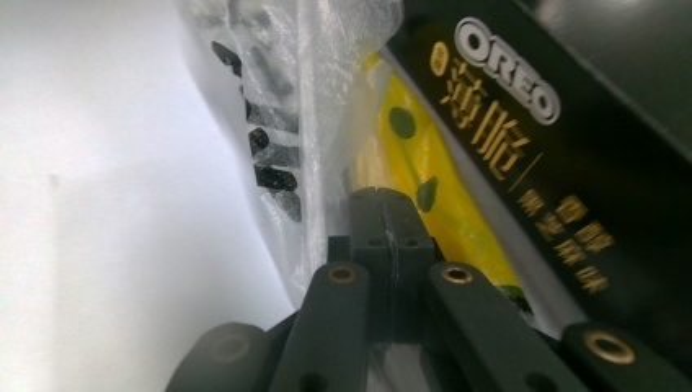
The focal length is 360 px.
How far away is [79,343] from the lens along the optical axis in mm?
100

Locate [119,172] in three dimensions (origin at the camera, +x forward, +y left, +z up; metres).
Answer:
(0.126, 0.080, 0.008)

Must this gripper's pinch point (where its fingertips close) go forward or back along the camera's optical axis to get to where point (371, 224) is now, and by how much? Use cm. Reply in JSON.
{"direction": "back", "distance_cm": 2.7}

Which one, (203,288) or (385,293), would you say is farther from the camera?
(203,288)

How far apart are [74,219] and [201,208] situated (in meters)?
0.042

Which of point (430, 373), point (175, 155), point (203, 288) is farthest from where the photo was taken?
point (175, 155)

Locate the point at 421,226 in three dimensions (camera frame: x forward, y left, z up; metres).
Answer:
(0.085, -0.018, -0.007)

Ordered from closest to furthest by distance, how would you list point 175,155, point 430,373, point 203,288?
1. point 430,373
2. point 203,288
3. point 175,155

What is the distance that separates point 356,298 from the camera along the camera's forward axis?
64mm

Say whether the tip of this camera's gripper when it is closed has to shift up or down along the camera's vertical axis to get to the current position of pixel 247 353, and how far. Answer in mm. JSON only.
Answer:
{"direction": "down", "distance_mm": 18}

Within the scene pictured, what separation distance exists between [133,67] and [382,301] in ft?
0.473

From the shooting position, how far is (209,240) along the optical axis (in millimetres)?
114

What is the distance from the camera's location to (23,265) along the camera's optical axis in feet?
0.363

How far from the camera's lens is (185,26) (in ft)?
0.534

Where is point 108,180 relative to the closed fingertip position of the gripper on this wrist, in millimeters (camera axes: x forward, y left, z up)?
(12, 92, 12)

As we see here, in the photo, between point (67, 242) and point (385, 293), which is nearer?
point (385, 293)

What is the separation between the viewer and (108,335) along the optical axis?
0.330 ft

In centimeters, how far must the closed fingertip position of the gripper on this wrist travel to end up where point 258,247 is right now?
3.8

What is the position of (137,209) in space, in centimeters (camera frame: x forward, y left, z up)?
(11.9, 7.0, -0.5)

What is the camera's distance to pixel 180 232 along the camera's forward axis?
0.115 meters

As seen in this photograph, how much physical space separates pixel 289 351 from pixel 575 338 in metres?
0.045

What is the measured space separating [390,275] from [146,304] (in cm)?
7.6

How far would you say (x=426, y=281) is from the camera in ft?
0.230

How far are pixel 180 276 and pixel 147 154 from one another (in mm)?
50

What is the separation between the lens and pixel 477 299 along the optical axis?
63mm

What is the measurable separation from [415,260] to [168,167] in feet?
0.314
